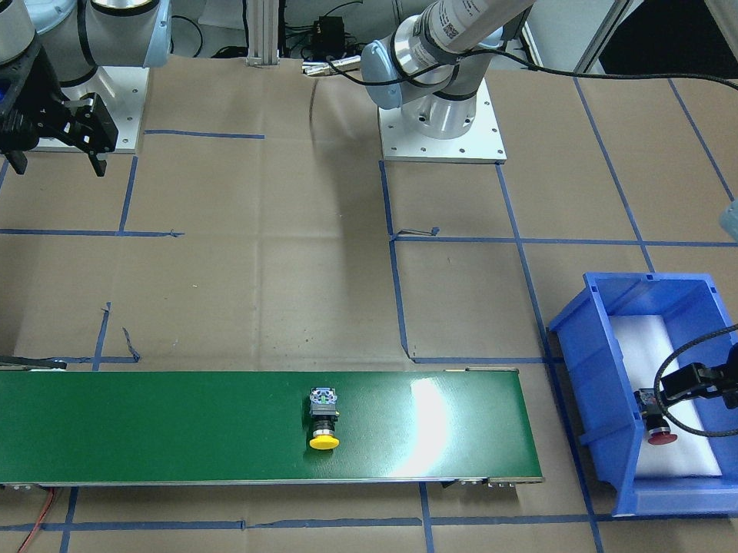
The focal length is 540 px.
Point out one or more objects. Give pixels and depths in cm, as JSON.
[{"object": "red black power wire", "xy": [45, 511], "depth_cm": 72.7}, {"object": "aluminium frame post", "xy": [263, 15], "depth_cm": 108.8}]
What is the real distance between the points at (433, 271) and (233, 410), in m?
0.44
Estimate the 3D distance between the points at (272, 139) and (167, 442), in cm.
64.3
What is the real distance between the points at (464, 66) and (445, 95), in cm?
8.9
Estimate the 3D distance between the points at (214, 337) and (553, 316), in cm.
57.2
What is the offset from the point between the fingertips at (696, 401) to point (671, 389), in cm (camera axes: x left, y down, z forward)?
6.8, -2.6, -4.9
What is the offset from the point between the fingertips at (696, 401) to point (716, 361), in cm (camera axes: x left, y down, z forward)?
-7.6, -4.4, 6.5
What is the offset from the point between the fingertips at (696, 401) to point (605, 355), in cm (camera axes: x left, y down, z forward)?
9.9, -5.5, 4.3
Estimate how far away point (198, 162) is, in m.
1.05
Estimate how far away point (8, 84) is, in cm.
46.9
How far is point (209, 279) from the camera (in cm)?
92.4
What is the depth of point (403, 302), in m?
0.92
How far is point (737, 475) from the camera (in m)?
0.76
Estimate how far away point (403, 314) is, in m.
0.91
